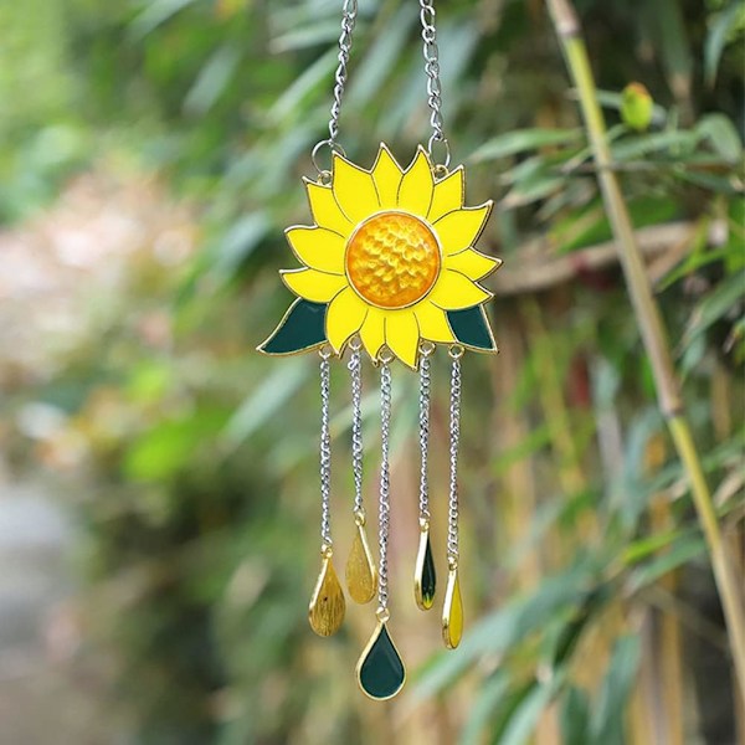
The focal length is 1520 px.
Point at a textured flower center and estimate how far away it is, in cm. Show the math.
Position in the image: (392, 260)
Endpoints: (375, 304), (410, 215)
Apparent size = √((410 - 375)² + (304 - 215)²) = 96 px
Real size ≈ 4.3 cm
Depth = focal length × real size / apparent size = 1520 × 4.3 / 96 = 68.1 cm
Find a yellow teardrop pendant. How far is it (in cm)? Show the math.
Position in the image: (327, 600)
Endpoints: (325, 635), (329, 549)
Apparent size = √((329 - 325)² + (635 - 549)²) = 86 px
Real size ≈ 3.9 cm
Depth = focal length × real size / apparent size = 1520 × 3.9 / 86 = 68.9 cm
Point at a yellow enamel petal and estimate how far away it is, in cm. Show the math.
Position in the image: (417, 185)
Endpoints: (412, 214), (422, 148)
Apparent size = √((422 - 412)² + (214 - 148)²) = 67 px
Real size ≈ 3.0 cm
Depth = focal length × real size / apparent size = 1520 × 3.0 / 67 = 68.1 cm
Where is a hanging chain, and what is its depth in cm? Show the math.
Position in the image: (383, 483)
Endpoints: (383, 620), (385, 359)
Apparent size = √((385 - 383)² + (620 - 359)²) = 261 px
Real size ≈ 12.0 cm
Depth = focal length × real size / apparent size = 1520 × 12.0 / 261 = 69.9 cm
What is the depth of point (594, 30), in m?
1.044
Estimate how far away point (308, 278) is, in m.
0.681
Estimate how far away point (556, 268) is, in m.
1.071
